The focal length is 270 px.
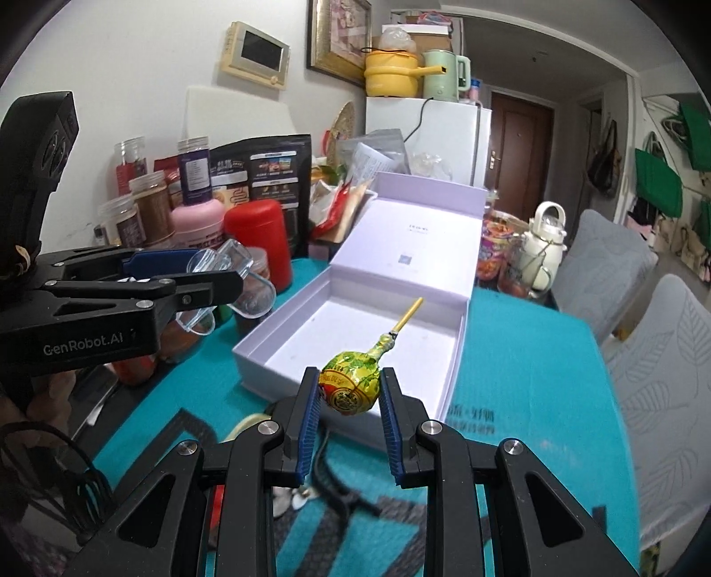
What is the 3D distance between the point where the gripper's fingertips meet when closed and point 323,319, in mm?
280

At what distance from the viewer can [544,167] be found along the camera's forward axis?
2.684 metres

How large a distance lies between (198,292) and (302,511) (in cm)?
20.0

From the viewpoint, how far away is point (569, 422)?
23.4 cm

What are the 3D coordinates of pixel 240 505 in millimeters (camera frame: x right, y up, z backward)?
(-24, -44, -44)

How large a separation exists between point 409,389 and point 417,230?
282mm

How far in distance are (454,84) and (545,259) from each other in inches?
33.30

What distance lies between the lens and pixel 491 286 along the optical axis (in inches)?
20.75

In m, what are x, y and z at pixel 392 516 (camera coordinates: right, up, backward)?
(0.037, -0.184, -0.180)

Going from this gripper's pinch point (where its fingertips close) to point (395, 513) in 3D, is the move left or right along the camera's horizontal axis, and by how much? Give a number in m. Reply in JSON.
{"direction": "right", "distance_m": 0.038}

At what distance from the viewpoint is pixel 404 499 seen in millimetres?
194

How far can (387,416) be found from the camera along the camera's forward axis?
0.086 meters

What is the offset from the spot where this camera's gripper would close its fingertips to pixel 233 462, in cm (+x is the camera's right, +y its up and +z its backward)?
(-3.1, -0.5, 7.2)

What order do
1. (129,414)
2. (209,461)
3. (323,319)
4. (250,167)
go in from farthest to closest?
1. (250,167)
2. (323,319)
3. (129,414)
4. (209,461)

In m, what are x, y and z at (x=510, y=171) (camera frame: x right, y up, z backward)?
(2.209, 1.794, -2.965)

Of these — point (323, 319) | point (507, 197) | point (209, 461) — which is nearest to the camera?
point (209, 461)

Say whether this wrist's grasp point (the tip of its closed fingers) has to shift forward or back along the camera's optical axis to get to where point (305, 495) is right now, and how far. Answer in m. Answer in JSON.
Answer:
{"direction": "forward", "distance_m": 0.065}

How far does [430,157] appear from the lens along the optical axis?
2.333ft

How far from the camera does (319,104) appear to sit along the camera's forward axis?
0.767m

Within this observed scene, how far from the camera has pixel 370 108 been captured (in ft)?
3.005

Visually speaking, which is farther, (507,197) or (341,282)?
(507,197)

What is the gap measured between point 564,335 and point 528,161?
3734 millimetres

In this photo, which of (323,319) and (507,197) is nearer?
(323,319)

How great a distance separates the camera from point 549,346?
343mm

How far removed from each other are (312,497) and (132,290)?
0.702 feet

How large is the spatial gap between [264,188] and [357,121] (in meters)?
0.863

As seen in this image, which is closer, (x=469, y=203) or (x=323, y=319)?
(x=323, y=319)
